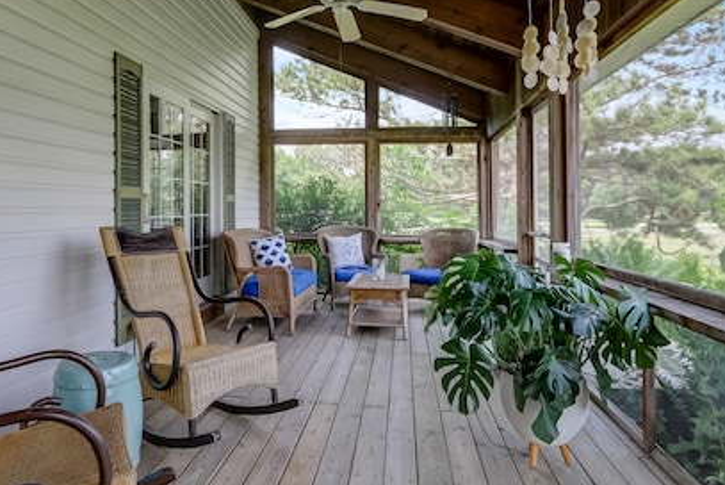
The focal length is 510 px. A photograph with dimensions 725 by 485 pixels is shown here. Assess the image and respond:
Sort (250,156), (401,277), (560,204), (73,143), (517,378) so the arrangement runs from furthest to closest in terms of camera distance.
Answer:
(250,156) > (401,277) > (560,204) > (73,143) > (517,378)

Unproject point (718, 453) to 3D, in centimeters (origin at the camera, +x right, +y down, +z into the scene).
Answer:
(136, 81, 219)

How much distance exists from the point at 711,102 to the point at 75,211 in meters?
3.22

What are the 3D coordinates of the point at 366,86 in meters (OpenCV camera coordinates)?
(0.02, -2.14, 6.91)

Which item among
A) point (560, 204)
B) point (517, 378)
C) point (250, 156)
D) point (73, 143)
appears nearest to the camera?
point (517, 378)

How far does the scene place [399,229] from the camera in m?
7.10

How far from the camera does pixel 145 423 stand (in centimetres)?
278

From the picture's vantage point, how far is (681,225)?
7.83 feet

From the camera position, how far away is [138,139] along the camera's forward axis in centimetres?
359

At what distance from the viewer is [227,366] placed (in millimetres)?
2591

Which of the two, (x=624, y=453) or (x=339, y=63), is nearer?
(x=624, y=453)

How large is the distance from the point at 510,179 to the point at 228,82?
3367 millimetres

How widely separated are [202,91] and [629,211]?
382 centimetres

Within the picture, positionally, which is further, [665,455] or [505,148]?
[505,148]

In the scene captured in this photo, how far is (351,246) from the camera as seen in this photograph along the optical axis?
613cm

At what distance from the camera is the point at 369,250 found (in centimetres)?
653

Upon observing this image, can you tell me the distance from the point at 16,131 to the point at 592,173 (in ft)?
10.7

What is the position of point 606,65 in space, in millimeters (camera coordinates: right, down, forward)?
(1444, -1074, 3193)

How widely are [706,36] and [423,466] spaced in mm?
2210

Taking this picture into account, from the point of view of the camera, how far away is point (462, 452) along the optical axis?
2602mm

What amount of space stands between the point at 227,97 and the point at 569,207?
12.4 feet

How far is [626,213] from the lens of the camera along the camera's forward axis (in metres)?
2.86

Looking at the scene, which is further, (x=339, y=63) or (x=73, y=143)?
(x=339, y=63)
